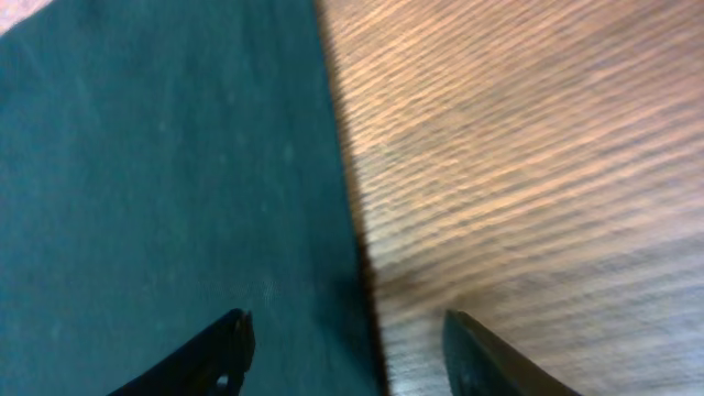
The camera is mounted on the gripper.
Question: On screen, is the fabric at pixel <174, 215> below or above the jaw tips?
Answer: In the picture, the fabric at pixel <174, 215> is above the jaw tips.

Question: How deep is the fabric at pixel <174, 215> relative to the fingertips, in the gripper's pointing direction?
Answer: In the gripper's forward direction, the gap from the tips to the fabric at pixel <174, 215> measures 6.2 centimetres.

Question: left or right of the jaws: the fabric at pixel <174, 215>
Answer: Compared with the jaws, the fabric at pixel <174, 215> is off to the left.

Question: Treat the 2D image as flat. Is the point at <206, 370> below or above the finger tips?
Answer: In the 2D image, the point at <206, 370> is below the finger tips.

